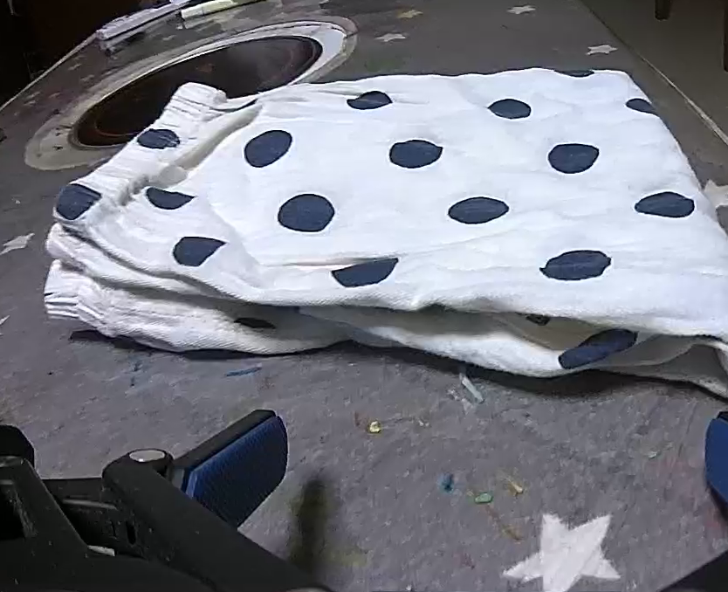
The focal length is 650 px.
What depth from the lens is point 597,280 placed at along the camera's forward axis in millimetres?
168

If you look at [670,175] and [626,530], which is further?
[670,175]

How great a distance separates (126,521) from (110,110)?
0.539 m

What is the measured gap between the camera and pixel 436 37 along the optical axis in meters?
0.484

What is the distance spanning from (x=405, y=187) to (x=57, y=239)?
0.466 feet

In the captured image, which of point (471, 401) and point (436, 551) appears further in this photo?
point (471, 401)

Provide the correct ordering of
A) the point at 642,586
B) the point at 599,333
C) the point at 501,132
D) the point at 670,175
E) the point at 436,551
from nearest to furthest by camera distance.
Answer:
the point at 642,586 → the point at 436,551 → the point at 599,333 → the point at 670,175 → the point at 501,132

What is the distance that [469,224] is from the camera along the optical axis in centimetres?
21.4

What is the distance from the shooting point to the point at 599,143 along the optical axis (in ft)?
0.802

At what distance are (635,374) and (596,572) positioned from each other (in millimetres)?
64

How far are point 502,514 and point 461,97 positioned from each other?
19.7cm

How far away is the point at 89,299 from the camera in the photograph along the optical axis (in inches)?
9.45

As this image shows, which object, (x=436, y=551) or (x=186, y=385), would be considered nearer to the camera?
(x=436, y=551)

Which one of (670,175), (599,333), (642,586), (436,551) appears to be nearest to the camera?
(642,586)

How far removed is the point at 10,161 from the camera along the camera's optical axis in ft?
1.686

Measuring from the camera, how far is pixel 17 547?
6.5cm

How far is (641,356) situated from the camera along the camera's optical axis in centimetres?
16.6

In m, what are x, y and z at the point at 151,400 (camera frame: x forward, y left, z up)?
(0.221, 0.076, -0.037)

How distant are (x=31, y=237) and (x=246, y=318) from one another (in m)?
0.215

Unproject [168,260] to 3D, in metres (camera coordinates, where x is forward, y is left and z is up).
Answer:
(0.220, 0.069, 0.011)

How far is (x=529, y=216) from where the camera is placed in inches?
8.22

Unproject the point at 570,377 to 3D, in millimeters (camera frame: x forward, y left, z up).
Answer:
(184, -60, -25)

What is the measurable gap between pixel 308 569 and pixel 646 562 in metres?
0.083
